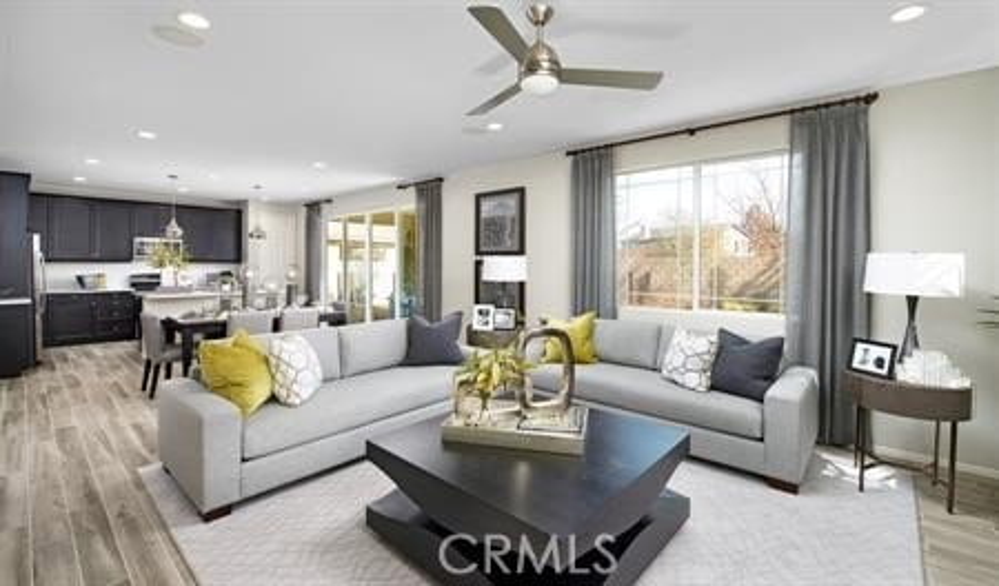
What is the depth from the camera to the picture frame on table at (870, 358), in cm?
296.5
